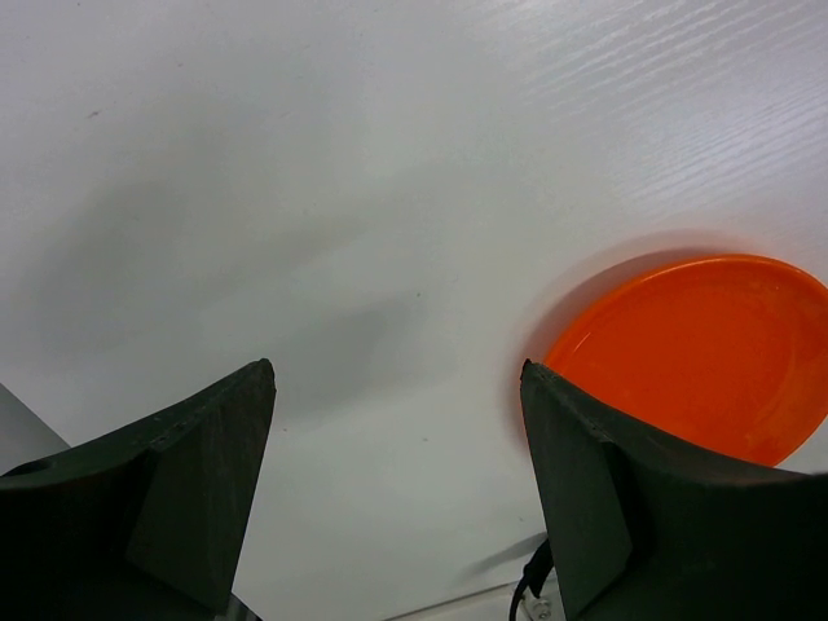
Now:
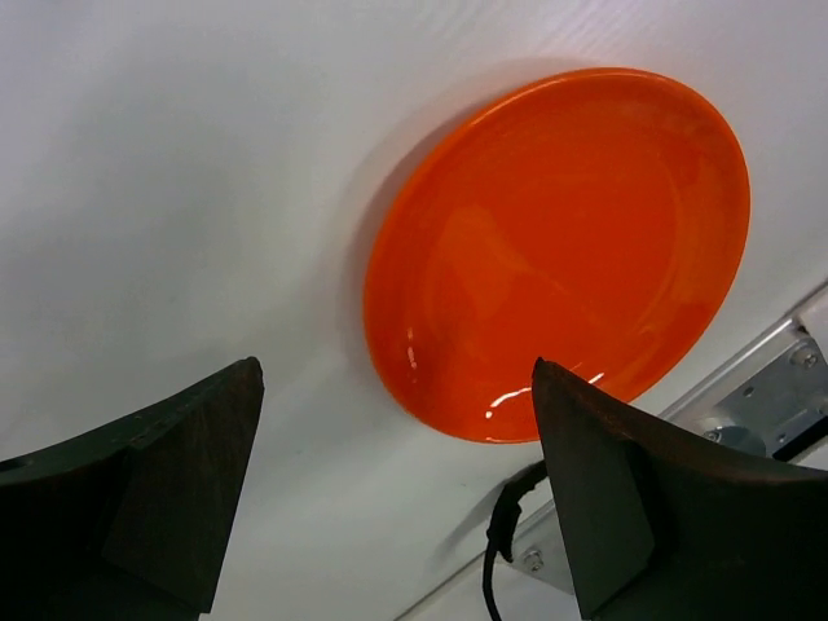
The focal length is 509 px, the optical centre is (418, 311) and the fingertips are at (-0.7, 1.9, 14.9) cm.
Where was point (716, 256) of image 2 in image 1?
[803, 415]
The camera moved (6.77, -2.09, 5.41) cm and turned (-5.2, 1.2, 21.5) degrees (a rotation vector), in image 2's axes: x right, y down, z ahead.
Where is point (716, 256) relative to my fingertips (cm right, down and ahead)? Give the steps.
Same point in image 1: (803, 415)
Lens distortion: small
With the camera's turn undone = (803, 415) rotated by (5.2, -1.2, -21.5) degrees = (789, 225)
Parallax in x = 789 − 716 = 73 px
Pixels from centre = 789 − 418 = 371 px
Depth = (focal length × move right − pixels from centre × move ahead) ÷ parallax = (509 × 6.77 − 371 × 5.41) ÷ 73 = (3445.93 − 2007.11) ÷ 73 = 1438.82 ÷ 73 = 19.7 cm
Right of the camera = (x − centre x) × depth ÷ focal length = (716 − 418) × 19.7 ÷ 509 = 11.5 cm
Down from the camera = (y − centre y) × depth ÷ focal length = (256 − 311) × 19.7 ÷ 509 = -2.1 cm
From the fingertips = (right, down, depth) − fingertips = (11.5, -2.1, 19.7) − (-0.7, 1.9, 14.9) = (12.2, -4.0, 4.8) cm
Between the fingers? no
